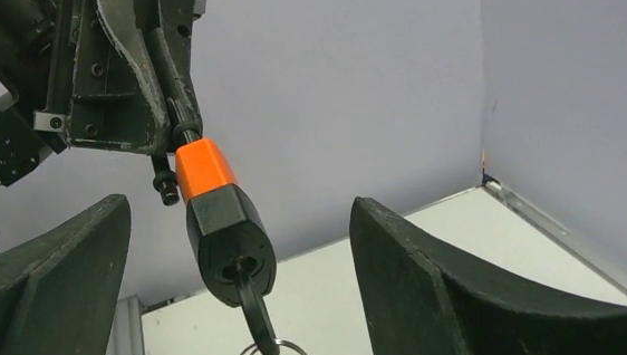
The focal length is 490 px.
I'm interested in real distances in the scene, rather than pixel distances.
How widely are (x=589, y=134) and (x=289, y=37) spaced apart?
473 millimetres

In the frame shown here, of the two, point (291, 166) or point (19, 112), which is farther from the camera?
point (291, 166)

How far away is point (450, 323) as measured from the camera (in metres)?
0.085

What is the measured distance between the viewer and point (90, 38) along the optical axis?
219 millimetres

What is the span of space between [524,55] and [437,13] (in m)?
0.155

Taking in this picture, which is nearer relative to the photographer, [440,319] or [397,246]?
[440,319]

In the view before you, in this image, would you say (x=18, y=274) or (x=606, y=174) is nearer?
(x=18, y=274)

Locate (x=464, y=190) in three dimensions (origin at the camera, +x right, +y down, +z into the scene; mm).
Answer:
(313, 25, 1073)

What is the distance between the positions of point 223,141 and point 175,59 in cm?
59.3

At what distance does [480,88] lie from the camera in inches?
37.72

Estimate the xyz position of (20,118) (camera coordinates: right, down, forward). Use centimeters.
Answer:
(-20.6, -4.1, 31.4)

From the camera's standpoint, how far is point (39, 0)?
0.268 m

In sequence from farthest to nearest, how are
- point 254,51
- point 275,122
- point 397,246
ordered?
point 275,122, point 254,51, point 397,246

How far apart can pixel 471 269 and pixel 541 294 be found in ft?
0.043

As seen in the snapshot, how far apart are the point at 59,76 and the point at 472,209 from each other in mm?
864

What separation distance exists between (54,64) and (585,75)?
2.400ft

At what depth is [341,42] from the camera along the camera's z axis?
801 mm

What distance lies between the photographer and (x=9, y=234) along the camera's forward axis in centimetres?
73.9

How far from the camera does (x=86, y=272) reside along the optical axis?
10.6cm

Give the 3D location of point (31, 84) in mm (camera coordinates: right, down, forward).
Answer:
(-185, -61, 294)

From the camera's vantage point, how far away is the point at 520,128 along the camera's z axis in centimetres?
91.4

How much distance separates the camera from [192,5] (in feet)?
0.808

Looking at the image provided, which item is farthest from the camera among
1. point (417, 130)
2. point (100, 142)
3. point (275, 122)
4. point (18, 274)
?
point (417, 130)
